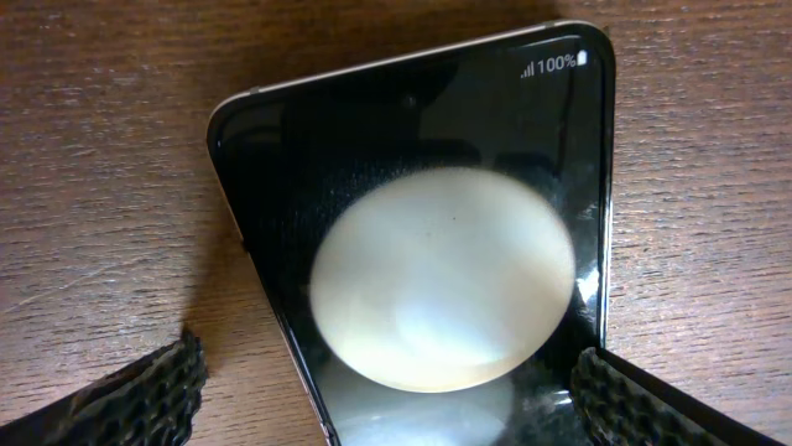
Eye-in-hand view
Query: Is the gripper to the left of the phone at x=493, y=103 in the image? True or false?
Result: True
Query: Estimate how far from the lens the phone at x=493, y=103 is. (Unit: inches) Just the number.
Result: 2.7
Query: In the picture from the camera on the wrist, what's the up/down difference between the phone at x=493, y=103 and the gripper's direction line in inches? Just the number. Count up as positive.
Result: 2.4
